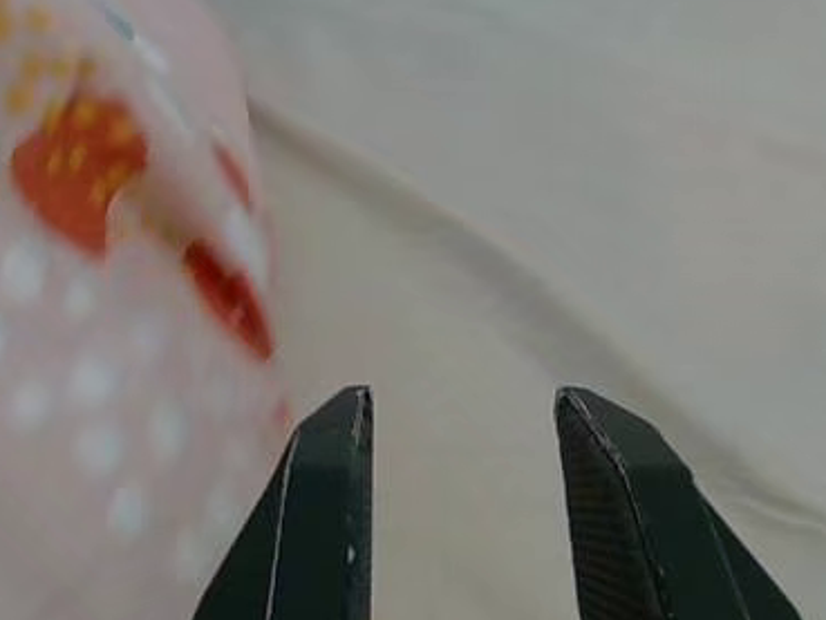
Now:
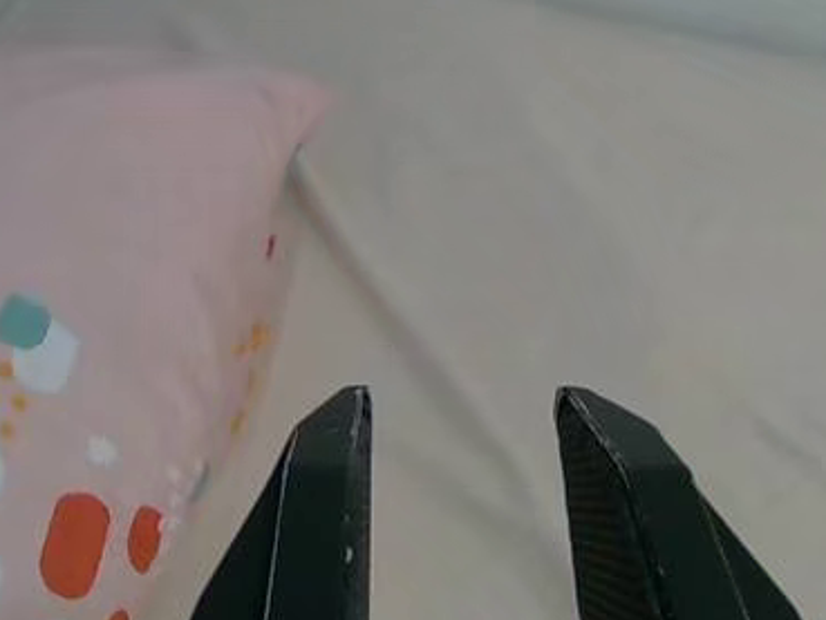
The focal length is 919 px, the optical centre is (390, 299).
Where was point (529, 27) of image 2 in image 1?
out of view
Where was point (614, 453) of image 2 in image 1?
on the gripper
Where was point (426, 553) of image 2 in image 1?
[362, 334]
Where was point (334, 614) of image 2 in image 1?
on the gripper
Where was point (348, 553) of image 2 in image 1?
on the gripper
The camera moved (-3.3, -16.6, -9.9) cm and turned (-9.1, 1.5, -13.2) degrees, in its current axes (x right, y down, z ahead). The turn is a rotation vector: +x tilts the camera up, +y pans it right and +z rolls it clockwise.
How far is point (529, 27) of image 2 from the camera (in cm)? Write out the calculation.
Same point in image 1: out of view, so can't triangulate
Depth ≈ 80.7 cm
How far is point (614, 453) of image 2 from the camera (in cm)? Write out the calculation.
Same point in image 1: it moves with the camera, so can't triangulate
Depth ≈ 9.1 cm
